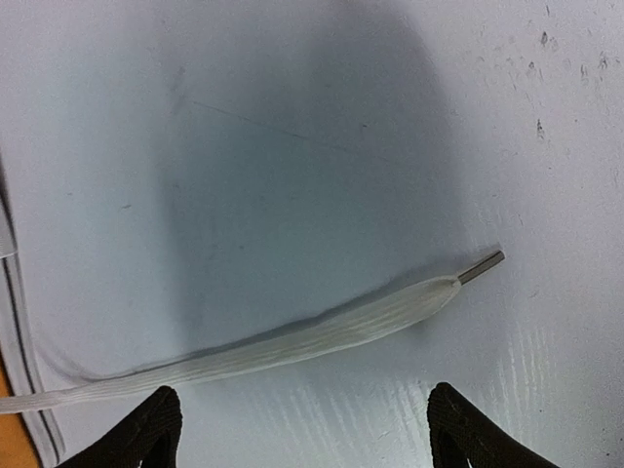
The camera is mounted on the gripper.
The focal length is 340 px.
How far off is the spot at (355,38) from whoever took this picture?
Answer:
I'd say 9.8 cm.
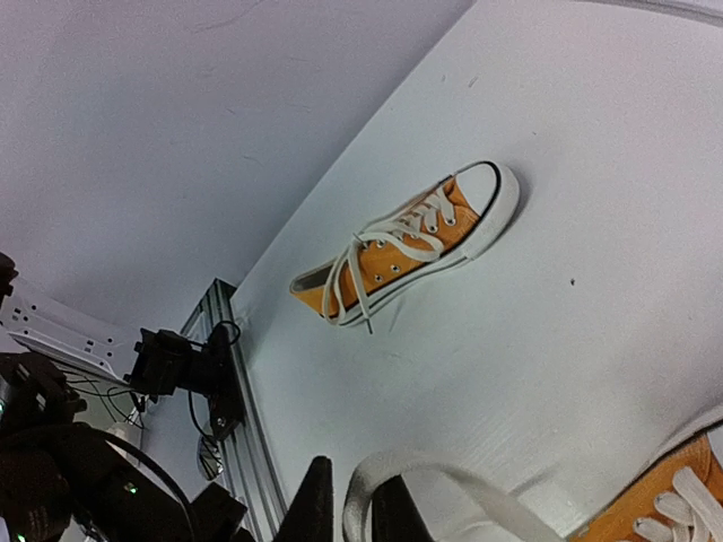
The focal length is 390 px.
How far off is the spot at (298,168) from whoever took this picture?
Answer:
I'd say 63.0 cm.
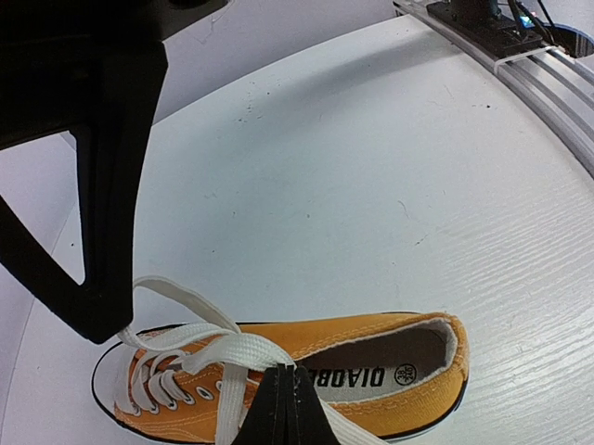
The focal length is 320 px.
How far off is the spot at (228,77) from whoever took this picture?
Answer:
I'd say 53.4 cm.
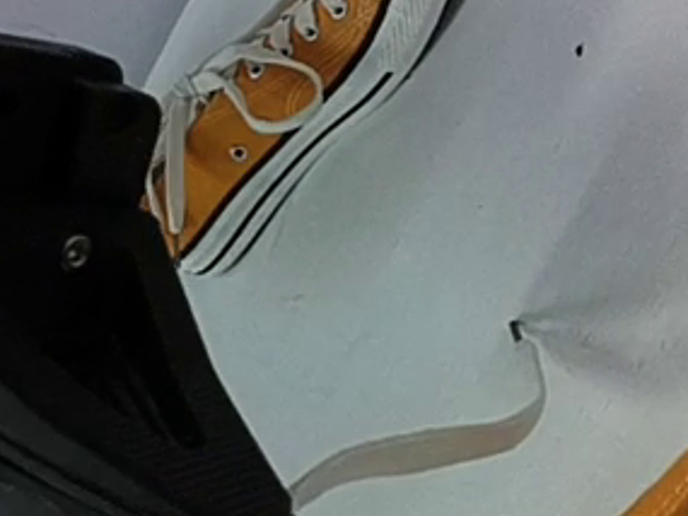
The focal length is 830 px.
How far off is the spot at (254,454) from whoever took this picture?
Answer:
I'd say 12.2 cm.
